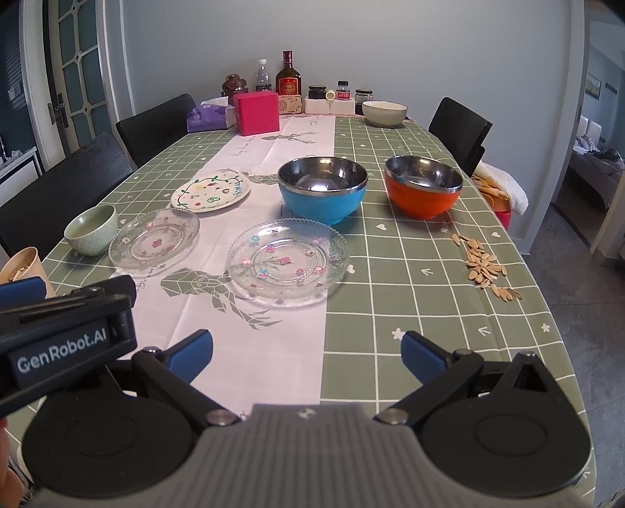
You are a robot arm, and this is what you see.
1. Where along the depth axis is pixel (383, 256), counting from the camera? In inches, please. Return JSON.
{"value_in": 14.5}
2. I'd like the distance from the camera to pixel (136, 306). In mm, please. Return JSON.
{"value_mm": 304}
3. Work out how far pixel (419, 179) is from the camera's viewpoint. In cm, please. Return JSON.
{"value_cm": 45.2}
